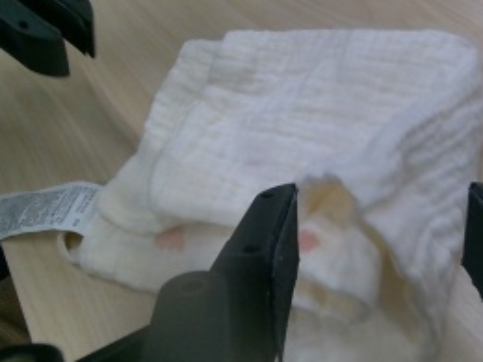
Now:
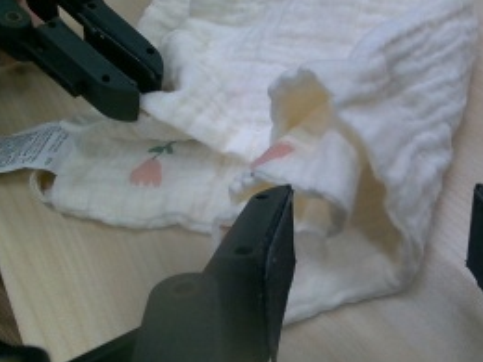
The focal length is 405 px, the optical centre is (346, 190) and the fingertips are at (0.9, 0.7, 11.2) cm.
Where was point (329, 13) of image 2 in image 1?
[345, 91]
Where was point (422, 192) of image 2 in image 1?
[439, 279]
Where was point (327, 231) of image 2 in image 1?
[351, 319]
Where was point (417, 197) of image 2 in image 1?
[434, 286]
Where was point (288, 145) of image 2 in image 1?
[313, 236]
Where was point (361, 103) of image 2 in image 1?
[382, 203]
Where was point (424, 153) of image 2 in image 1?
[438, 237]
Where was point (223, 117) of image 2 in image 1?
[242, 190]
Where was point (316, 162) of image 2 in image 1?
[342, 261]
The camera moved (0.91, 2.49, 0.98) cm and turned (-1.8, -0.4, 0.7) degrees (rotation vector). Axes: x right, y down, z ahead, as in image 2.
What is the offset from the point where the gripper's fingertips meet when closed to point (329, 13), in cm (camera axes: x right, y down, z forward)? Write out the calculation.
In image 1: (345, 91)
Lens distortion: small
With the camera's turn undone = (345, 91) rotated by (1.8, 0.4, -0.7) degrees = (347, 77)
Disparity in y = 77 - 13 = 64 px
Pixels from centre = 77 - 190 = -113 px
Depth = (focal length * move down - pixels from centre * move ahead) / disparity = (405 * 2.49 - (-113) * 0.98) / 64 = (1008.45 - (-110.74)) / 64 = 1119.19 / 64 = 17.5 cm
Right of the camera = (x - centre x) * depth / focal length = (329 - 346) * 17.5 / 405 = -0.7 cm
Down from the camera = (y - centre y) * depth / focal length = (13 - 190) * 17.5 / 405 = -7.6 cm
Offset = (right, down, depth) - fingertips = (-0.7, -7.6, 17.5) - (0.9, 0.7, 11.2) = (-1.6, -8.3, 6.3) cm
Between the fingers? no
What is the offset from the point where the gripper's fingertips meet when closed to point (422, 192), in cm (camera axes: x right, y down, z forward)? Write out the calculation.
In image 1: (439, 279)
Lens distortion: small
With the camera's turn undone = (439, 279) rotated by (1.8, 0.4, -0.7) degrees = (442, 265)
Disparity in y = 265 - 192 = 73 px
Pixels from centre = 265 - 190 = 75 px
Depth = (focal length * move down - pixels from centre * move ahead) / disparity = (405 * 2.49 - 75 * 0.98) / 73 = (1008.45 - 73.5) / 73 = 934.95 / 73 = 12.8 cm
Right of the camera = (x - centre x) * depth / focal length = (422 - 346) * 12.8 / 405 = 2.4 cm
Down from the camera = (y - centre y) * depth / focal length = (192 - 190) * 12.8 / 405 = 0.1 cm
Offset = (right, down, depth) - fingertips = (2.4, 0.1, 12.8) - (0.9, 0.7, 11.2) = (1.5, -0.6, 1.6) cm
Between the fingers? no
